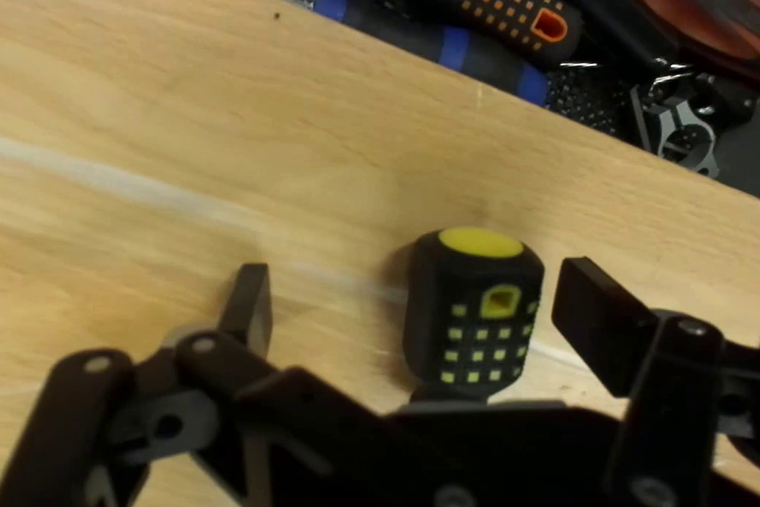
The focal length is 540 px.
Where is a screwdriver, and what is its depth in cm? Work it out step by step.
Position in the image: (475, 323)
Opposite edges: (406, 309), (535, 319)
Apparent size = √((535 − 406)² + (319 − 309)²) = 129 px
Actual size ≈ 3.8 cm
Depth = focal length × actual size ÷ apparent size = 540 × 3.8 ÷ 129 = 15.9 cm
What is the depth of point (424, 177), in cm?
17.1
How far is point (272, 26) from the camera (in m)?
0.154
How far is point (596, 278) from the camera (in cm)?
14.3
